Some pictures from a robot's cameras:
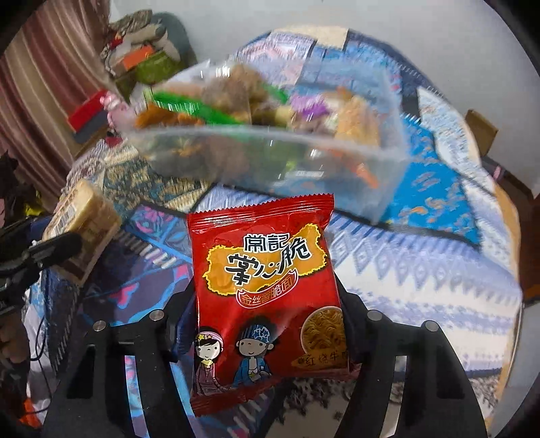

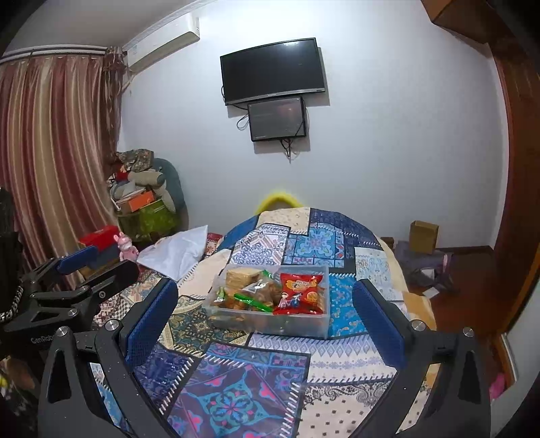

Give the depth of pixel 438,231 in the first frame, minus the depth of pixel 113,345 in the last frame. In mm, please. 72 millimeters.
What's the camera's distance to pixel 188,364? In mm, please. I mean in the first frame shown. 106 millimeters.
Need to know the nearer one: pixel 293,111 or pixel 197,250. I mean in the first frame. Pixel 197,250.
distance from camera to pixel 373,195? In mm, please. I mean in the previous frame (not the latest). 113 millimeters.
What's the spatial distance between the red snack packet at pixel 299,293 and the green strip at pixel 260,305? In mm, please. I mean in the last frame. 77 millimeters.
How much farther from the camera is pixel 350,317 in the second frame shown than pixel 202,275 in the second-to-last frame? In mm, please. 294 millimeters.
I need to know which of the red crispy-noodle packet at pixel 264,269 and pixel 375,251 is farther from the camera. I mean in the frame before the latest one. Pixel 375,251.
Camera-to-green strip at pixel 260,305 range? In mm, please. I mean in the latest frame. 371 millimeters.
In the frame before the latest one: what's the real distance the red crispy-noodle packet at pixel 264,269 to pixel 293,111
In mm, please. 120 millimeters.
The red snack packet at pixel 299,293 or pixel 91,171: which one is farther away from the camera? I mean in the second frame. Pixel 91,171.
